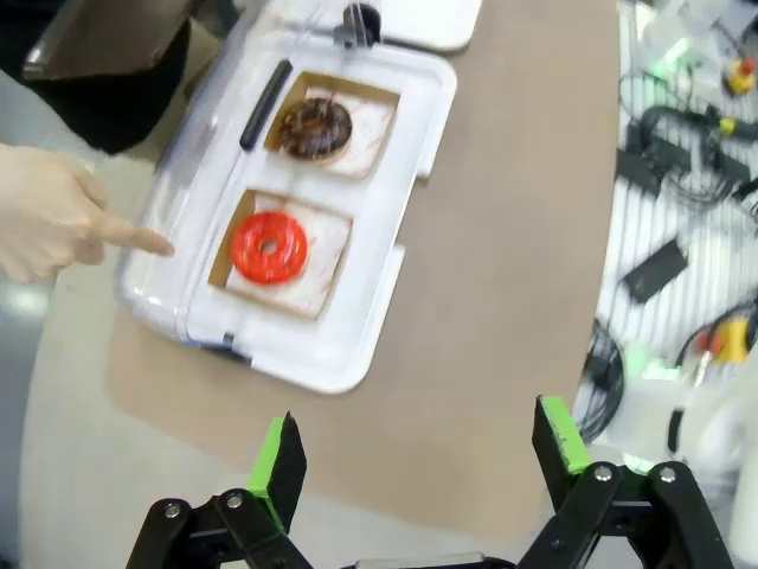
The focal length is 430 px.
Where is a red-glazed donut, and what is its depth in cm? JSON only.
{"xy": [269, 242], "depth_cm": 50.0}
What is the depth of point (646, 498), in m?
0.083
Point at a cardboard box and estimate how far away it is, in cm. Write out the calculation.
Pixel: (303, 295)
Edges: (264, 304), (297, 200)
Apparent span = sqrt((297 - 264)^2 + (304 - 200)^2) = 109 px
True span: about 13.0 cm
Distance from the camera = focal length * true span / apparent span = 430 * 13.0 / 109 = 51.3 cm
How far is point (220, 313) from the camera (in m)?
0.486
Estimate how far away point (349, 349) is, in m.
0.474
